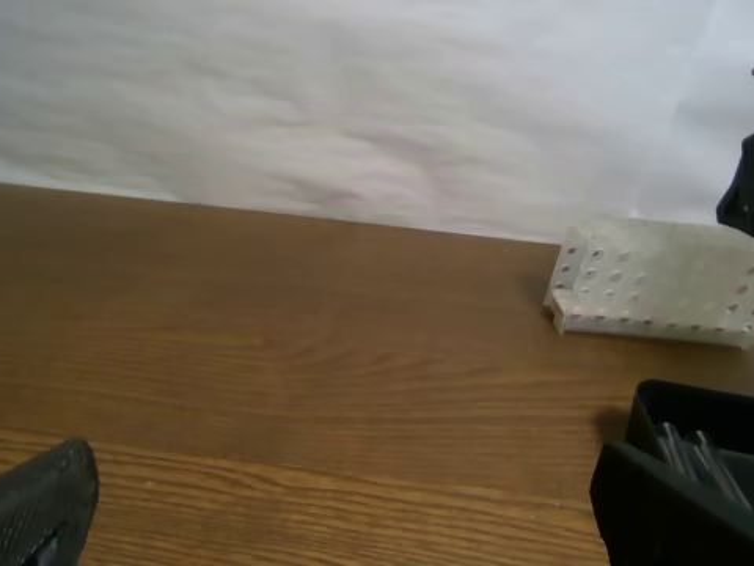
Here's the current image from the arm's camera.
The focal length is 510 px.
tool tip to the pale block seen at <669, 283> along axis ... 33.7 cm
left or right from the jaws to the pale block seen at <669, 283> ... right
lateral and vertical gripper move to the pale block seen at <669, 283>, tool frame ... right 26.2 cm / down 12.1 cm
